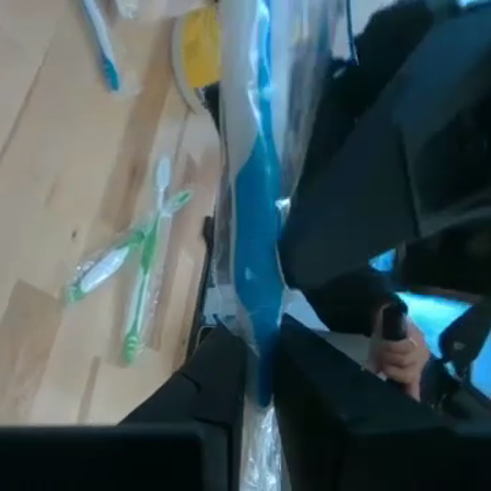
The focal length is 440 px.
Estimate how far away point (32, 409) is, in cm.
28.0
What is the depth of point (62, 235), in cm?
30.9
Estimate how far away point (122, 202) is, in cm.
37.4
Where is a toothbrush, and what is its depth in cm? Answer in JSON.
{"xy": [131, 349], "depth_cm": 37.0}
